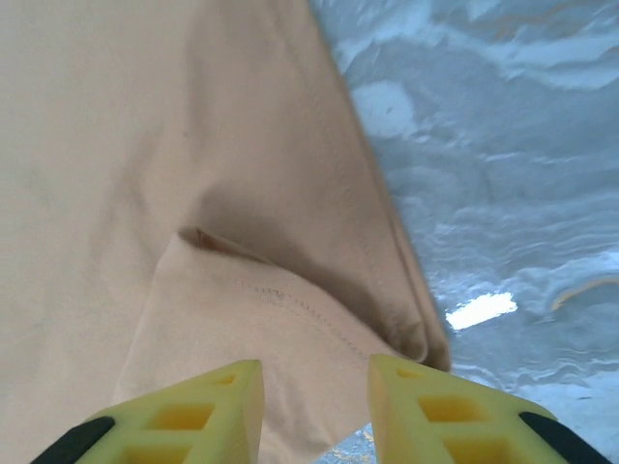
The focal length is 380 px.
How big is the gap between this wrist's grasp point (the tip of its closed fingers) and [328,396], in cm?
7.2

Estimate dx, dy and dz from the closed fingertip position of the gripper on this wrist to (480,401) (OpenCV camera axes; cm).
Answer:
(2.9, -0.5, -2.6)

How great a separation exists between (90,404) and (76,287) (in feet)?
0.187

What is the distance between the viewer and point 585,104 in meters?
0.127

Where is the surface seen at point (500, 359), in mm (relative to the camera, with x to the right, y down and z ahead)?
(73, 49, 144)

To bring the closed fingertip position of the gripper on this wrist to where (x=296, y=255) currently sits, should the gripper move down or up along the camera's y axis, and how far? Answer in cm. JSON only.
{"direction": "up", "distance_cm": 2.6}

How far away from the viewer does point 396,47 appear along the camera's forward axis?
134mm

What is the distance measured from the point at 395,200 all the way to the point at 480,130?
39mm

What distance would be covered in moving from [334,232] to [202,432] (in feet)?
0.315

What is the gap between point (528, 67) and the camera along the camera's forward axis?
0.421 ft

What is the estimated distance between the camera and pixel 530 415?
0.062 m

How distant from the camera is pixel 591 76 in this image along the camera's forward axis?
12.6 centimetres

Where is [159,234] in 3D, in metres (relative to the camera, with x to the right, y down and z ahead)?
(-0.064, 0.001, 0.158)

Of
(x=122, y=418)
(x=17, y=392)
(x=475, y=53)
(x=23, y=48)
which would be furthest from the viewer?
(x=17, y=392)

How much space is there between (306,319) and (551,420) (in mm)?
99

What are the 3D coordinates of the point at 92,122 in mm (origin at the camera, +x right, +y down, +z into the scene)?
(-91, -46, 156)

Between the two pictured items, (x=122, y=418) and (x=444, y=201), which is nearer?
(x=122, y=418)

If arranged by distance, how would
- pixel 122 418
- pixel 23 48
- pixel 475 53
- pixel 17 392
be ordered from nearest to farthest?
pixel 122 418 < pixel 475 53 < pixel 23 48 < pixel 17 392

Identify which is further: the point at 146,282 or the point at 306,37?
the point at 146,282

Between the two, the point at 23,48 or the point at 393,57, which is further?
the point at 23,48

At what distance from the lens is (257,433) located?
8.8 cm

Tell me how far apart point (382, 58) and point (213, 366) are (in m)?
0.141

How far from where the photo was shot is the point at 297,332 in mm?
154

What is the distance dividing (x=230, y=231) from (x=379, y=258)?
0.198 ft

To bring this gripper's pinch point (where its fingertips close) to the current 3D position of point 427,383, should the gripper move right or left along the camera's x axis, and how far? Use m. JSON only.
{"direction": "right", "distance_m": 0.022}

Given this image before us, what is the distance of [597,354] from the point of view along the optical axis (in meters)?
0.138

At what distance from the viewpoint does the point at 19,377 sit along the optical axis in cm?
17.9
